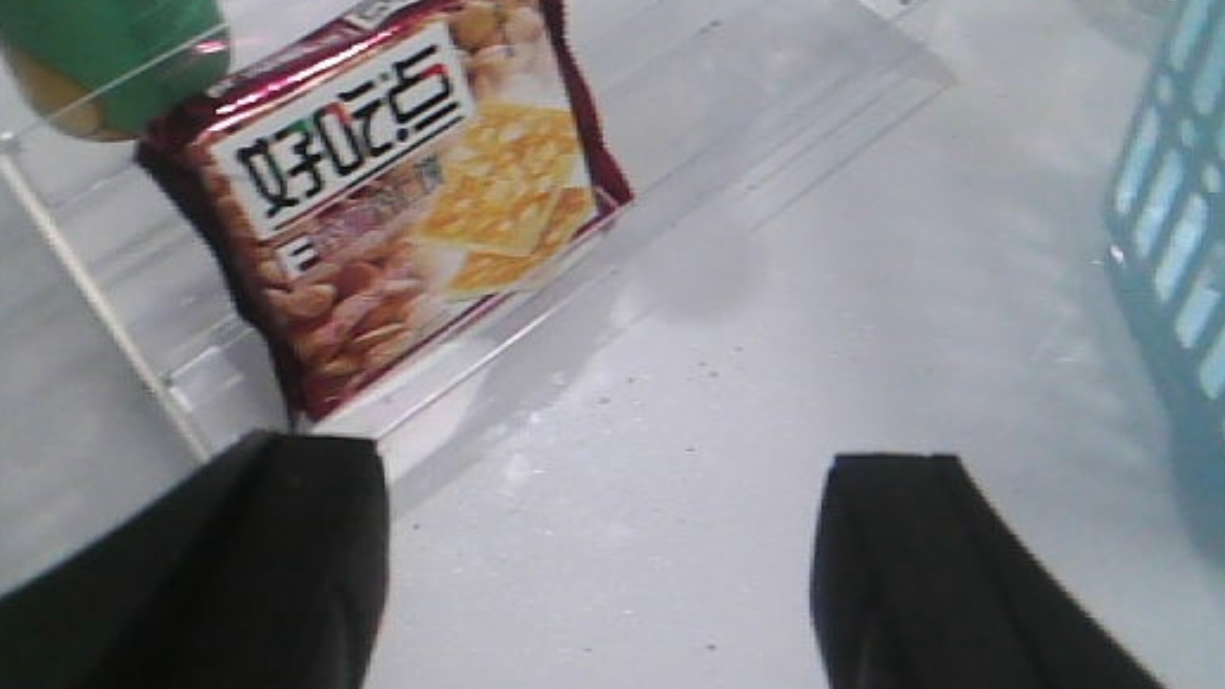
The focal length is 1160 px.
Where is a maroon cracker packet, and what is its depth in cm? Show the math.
Pixel: (397, 174)
Edge pixels: (227, 276), (574, 62)
Apparent size = √((574 - 227)² + (276 - 62)²) = 408 px
Actual size ≈ 13.6 cm
Depth = focal length × actual size / apparent size = 1160 × 13.6 / 408 = 38.7 cm
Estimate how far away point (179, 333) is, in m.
0.440
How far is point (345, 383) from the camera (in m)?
0.392
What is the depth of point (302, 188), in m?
0.349
